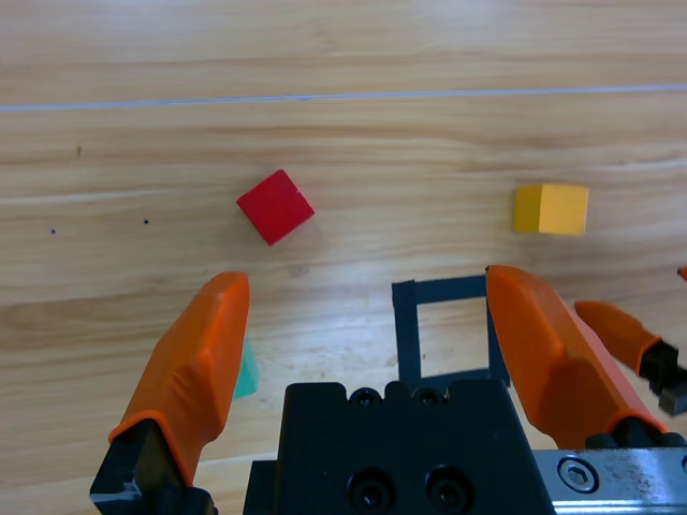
### need width of the yellow cube @ [551, 208]
That'd be about 3.9 centimetres.

### how far away is the yellow cube @ [551, 208] from the camera in this shot
It's 32.6 centimetres away.

### Give the depth of the green cube @ [248, 370] relative to the camera.
30.3 centimetres or so.

### Depth to the tape square @ [405, 333], please.
35.6 centimetres from the camera.

### Compute the depth of the red cube @ [277, 206] in camera coordinates.
Its depth is about 29.6 centimetres.

